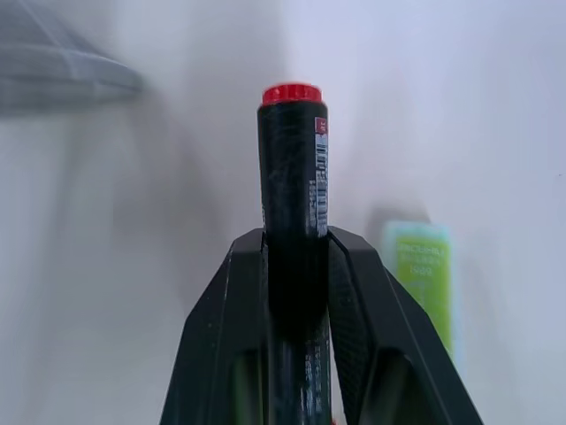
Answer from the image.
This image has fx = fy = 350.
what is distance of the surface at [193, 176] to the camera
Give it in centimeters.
15.3
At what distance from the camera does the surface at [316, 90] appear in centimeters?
8.6
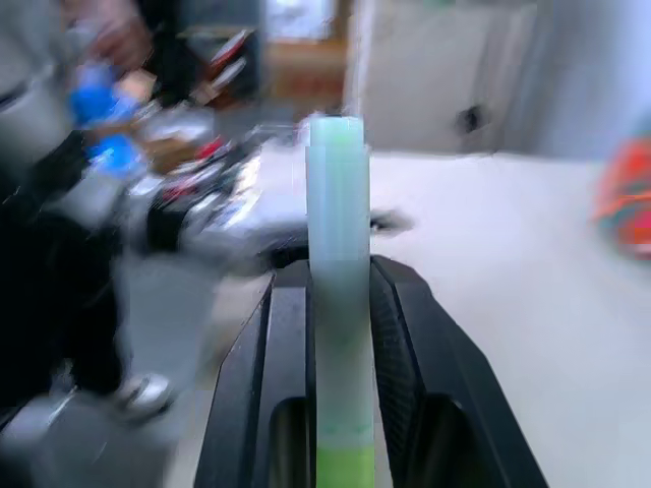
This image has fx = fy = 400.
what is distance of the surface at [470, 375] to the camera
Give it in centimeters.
6.2
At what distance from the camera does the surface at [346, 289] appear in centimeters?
9.4
